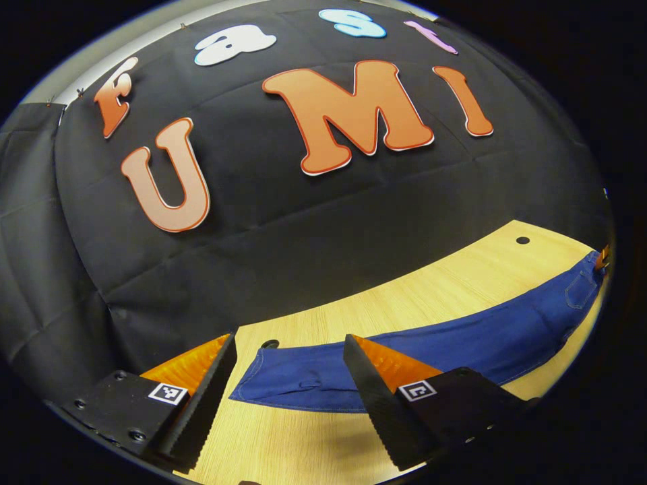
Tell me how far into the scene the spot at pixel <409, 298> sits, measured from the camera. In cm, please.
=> 53.7 centimetres
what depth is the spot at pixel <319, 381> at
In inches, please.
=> 13.4 inches
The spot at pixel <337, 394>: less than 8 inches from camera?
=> no
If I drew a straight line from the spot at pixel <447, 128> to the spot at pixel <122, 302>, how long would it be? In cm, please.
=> 120.6 centimetres
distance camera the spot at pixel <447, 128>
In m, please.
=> 0.444 metres
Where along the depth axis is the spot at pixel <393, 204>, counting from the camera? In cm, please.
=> 52.3 centimetres
